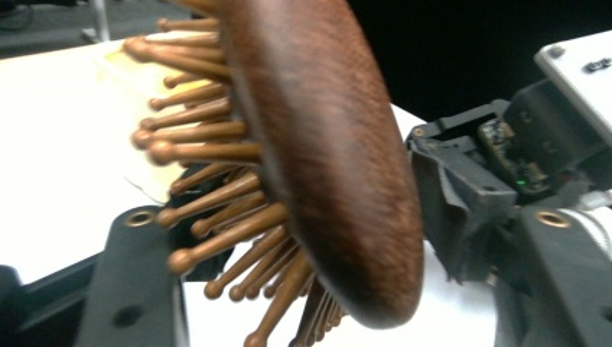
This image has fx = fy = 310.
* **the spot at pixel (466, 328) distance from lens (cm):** 26
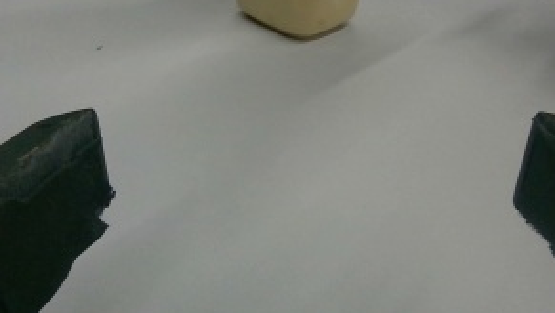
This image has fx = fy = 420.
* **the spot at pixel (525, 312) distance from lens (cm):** 16
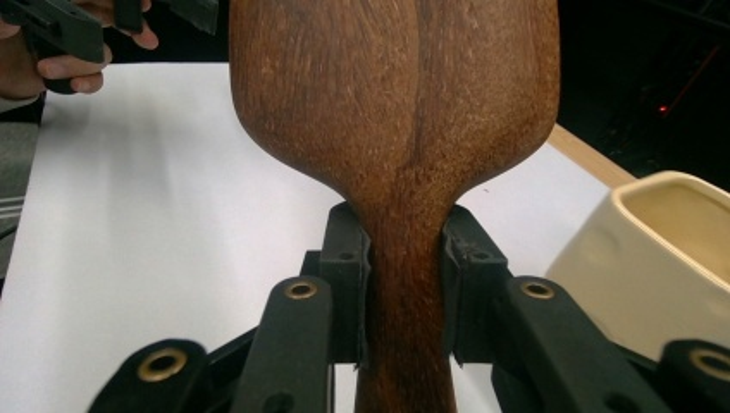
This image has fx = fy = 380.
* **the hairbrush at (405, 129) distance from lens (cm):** 7
